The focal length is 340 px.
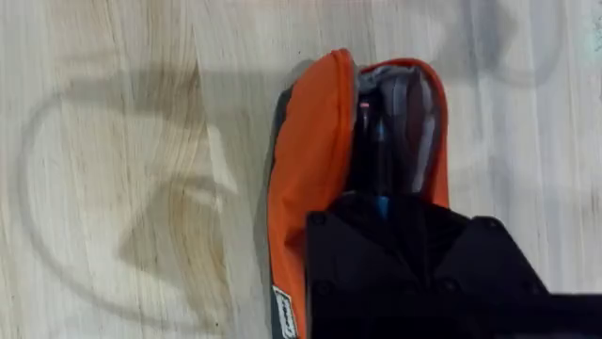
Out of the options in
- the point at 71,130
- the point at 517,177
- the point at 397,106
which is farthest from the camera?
the point at 517,177

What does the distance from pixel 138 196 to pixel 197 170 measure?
43 mm

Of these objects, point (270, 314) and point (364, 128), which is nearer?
point (364, 128)

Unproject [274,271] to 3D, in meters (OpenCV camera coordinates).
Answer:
(-0.015, 0.060, 0.210)

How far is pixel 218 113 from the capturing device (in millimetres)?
248

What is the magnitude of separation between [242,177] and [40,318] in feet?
0.537

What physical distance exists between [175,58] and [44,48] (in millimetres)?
81

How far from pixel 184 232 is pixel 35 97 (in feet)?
0.430

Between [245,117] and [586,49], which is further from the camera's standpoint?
[586,49]

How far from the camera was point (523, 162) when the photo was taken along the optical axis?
0.301 meters

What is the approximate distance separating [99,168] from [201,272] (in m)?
0.101

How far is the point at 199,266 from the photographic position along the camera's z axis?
0.819ft

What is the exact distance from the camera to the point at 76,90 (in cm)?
22.9

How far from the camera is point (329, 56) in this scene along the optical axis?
0.197 m

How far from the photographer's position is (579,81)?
310 millimetres

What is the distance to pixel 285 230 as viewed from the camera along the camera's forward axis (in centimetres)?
18.7

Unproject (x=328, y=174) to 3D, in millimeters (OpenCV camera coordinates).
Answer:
(16, 1, 183)

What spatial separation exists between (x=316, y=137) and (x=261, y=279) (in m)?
0.128

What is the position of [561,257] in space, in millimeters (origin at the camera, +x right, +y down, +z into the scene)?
(241, 77, 314)

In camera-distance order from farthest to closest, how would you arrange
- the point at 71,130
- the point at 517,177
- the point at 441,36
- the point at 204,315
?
the point at 517,177, the point at 441,36, the point at 204,315, the point at 71,130

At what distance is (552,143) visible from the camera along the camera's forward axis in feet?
1.006

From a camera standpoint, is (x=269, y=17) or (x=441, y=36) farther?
(x=441, y=36)

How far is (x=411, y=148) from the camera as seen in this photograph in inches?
7.74
